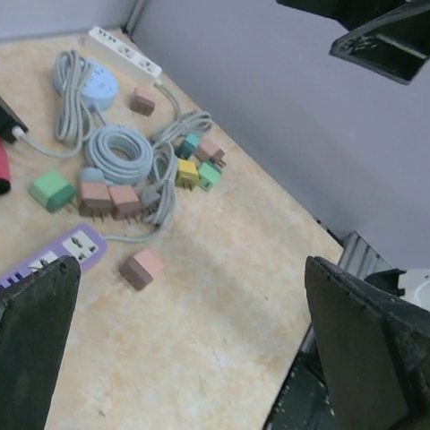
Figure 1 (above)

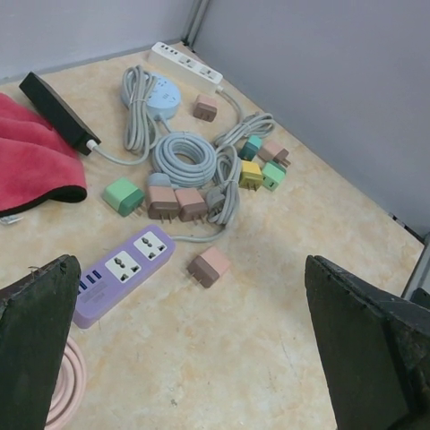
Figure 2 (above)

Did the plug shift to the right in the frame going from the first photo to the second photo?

yes

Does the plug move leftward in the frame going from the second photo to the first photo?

yes

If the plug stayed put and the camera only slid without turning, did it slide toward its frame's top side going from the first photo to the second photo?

yes

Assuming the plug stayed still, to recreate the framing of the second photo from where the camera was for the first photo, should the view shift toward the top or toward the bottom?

toward the top

